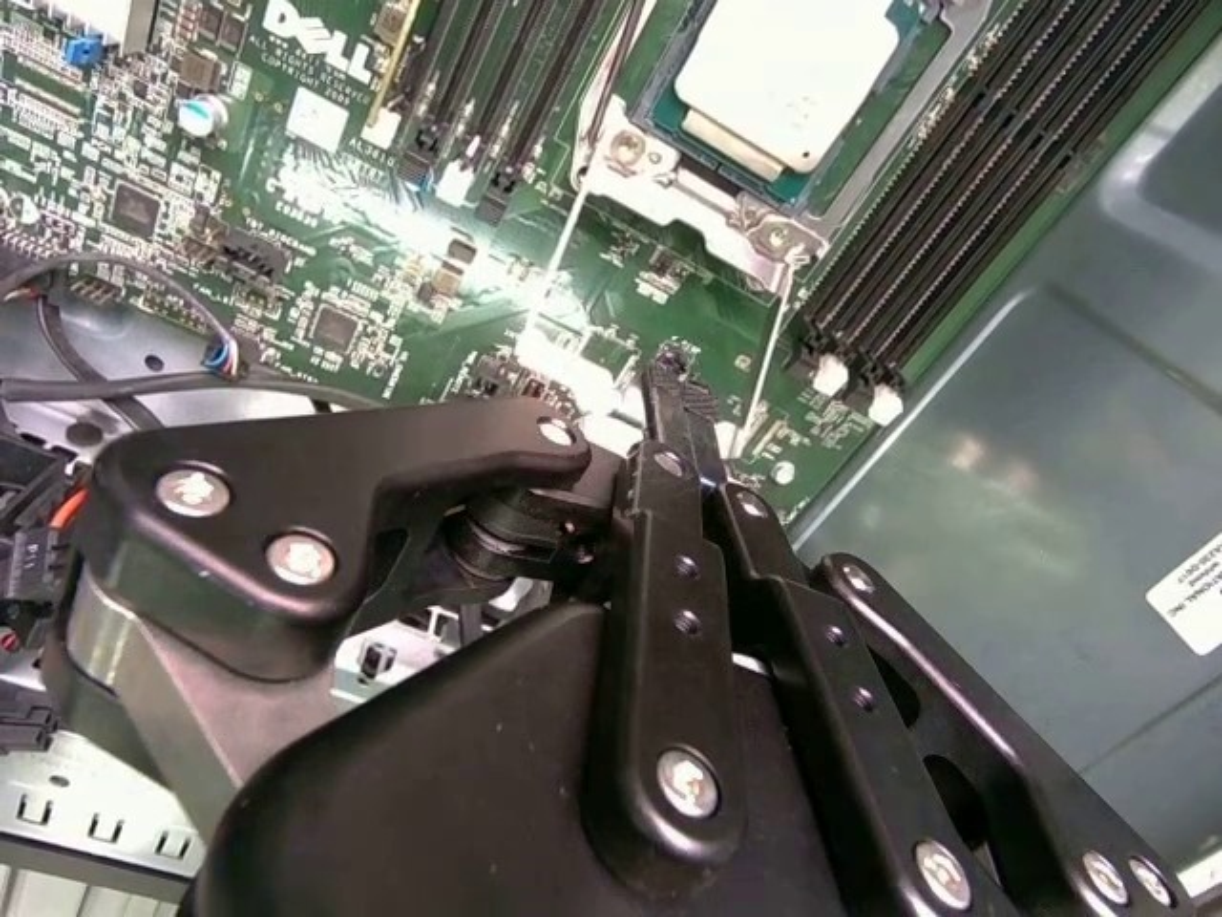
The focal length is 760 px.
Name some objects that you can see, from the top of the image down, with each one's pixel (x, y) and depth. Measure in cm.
1. black RAM slot: [1024, 35], 18.1 cm
2. black RAM slot: [527, 37], 17.8 cm
3. black RAM slot: [1037, 107], 18.9 cm
4. black RAM slot: [988, 107], 18.9 cm
5. black RAM slot: [518, 155], 19.3 cm
6. black RAM slot: [1030, 195], 20.1 cm
7. green motherboard: [377, 197], 20.0 cm
8. black cable: [201, 310], 20.0 cm
9. black cable: [50, 321], 21.3 cm
10. black cable: [293, 386], 22.2 cm

